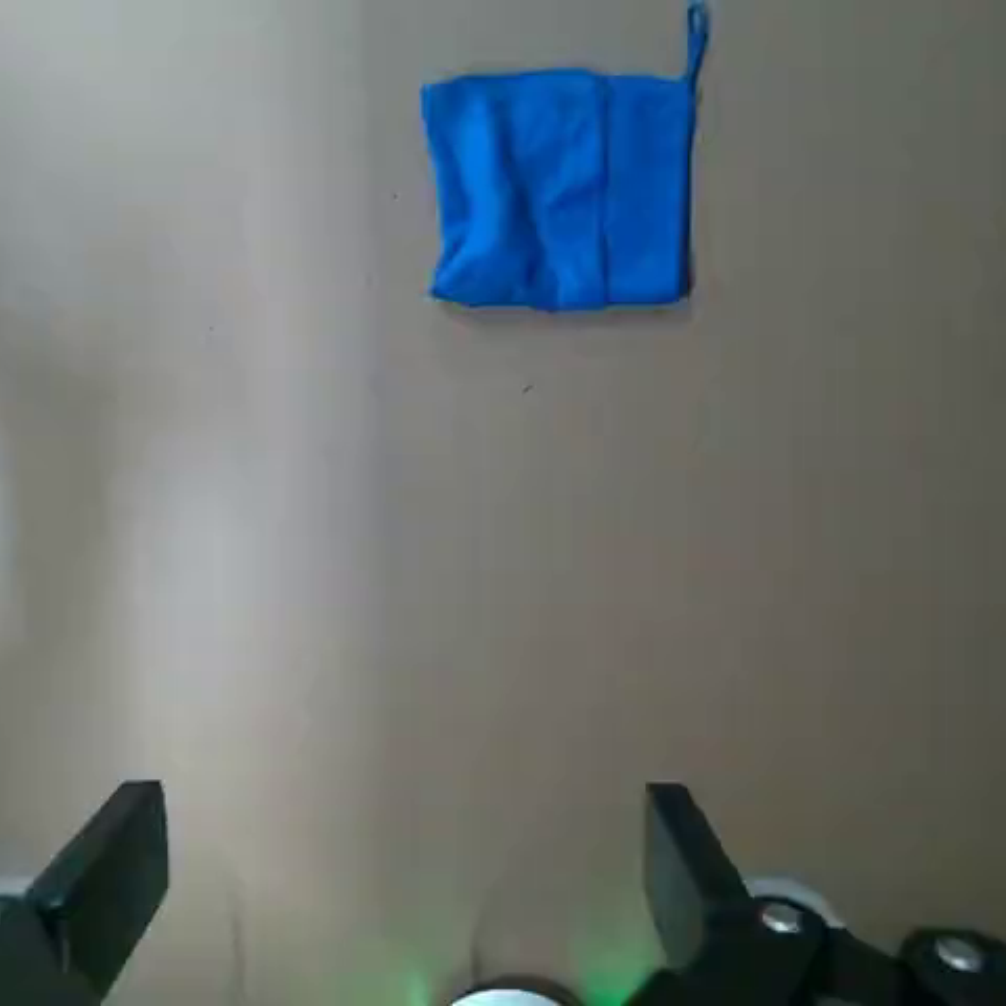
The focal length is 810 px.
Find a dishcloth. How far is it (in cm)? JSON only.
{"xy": [558, 187], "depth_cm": 53.1}
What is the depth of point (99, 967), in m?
0.115
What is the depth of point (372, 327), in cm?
56.4
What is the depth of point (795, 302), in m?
0.553
